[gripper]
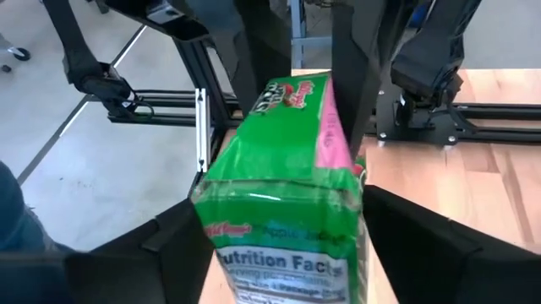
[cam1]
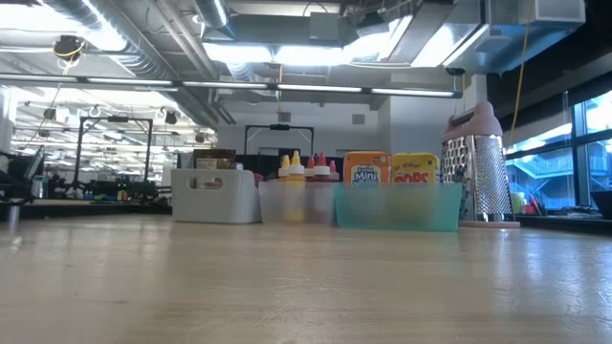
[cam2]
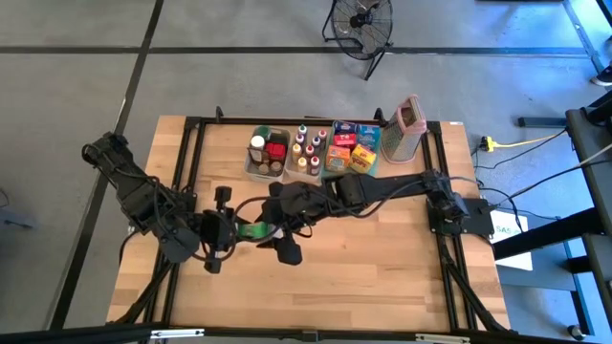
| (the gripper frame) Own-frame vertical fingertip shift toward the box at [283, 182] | Up. |
